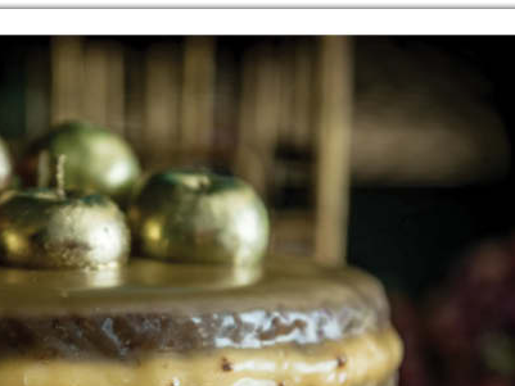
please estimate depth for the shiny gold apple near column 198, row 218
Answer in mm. 607 mm.
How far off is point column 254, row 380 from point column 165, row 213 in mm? 80 mm.
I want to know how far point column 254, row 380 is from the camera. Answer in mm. 558 mm.
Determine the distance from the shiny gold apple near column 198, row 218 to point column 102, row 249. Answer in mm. 37 mm.
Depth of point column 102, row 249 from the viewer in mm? 590 mm.
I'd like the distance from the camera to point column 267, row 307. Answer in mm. 561 mm.
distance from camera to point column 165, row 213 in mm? 612 mm.
